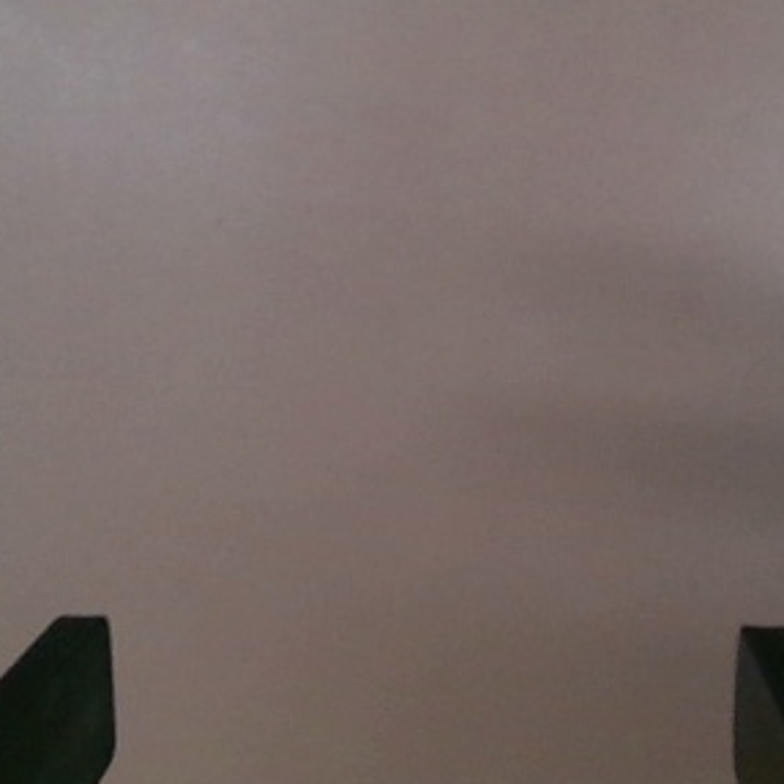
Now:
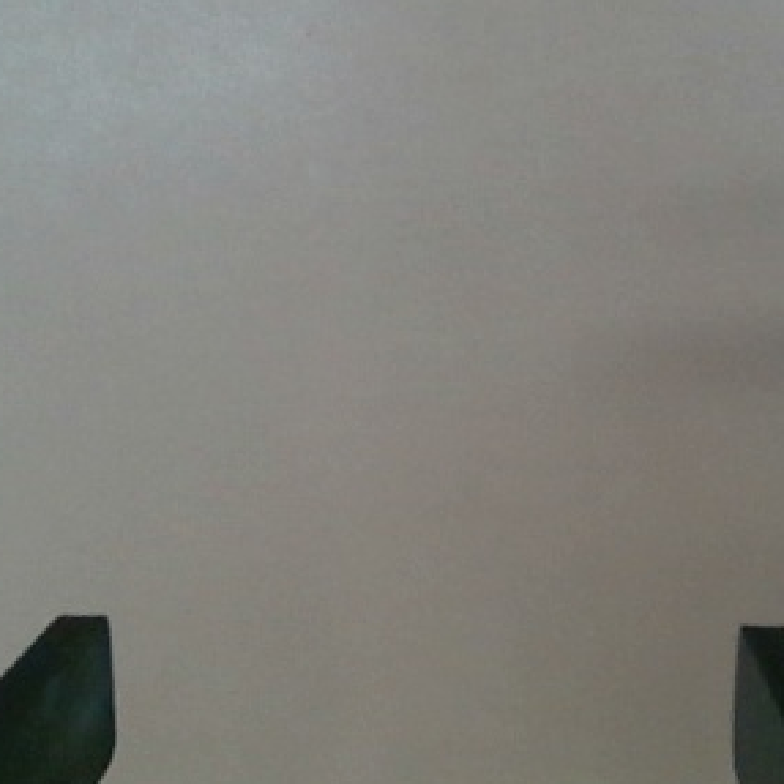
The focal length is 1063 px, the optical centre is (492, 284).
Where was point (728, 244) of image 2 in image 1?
[608, 544]
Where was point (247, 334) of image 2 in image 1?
[60, 520]
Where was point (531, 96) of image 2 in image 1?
[442, 342]
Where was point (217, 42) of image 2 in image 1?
[113, 196]
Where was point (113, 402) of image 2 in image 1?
out of view
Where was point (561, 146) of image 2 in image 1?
[460, 401]
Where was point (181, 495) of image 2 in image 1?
out of view
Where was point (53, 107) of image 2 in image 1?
out of view
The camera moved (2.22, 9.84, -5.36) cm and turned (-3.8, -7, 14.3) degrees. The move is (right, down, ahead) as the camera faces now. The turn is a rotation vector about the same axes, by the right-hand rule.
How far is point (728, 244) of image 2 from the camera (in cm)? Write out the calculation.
Same point in image 1: (608, 544)
Lens distortion: small
Corrected for the turn = (608, 544) rotated by (3.8, 7, -14.3) degrees = (791, 423)
Shift in y = 423 - 244 = 179 px
Pixels from centre = 423 - 284 = 139 px
Depth = (focal length * move down - pixels from centre * move ahead) / shift = (1063 * 9.84 - 139 * (-5.36)) / 179 = (10459.92 - (-745.04)) / 179 = 11204.96 / 179 = 62.6 cm
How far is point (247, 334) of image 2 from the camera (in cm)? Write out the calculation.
Same point in image 1: (60, 520)
Lens distortion: small
Corrected for the turn = (60, 520) rotated by (3.8, 7, -14.3) degrees = (267, 519)
Shift in y = 519 - 334 = 185 px
Pixels from centre = 519 - 284 = 235 px
Depth = (focal length * move down - pixels from centre * move ahead) / shift = (1063 * 9.84 - 235 * (-5.36)) / 185 = (10459.92 - (-1259.6)) / 185 = 11719.52 / 185 = 63.3 cm
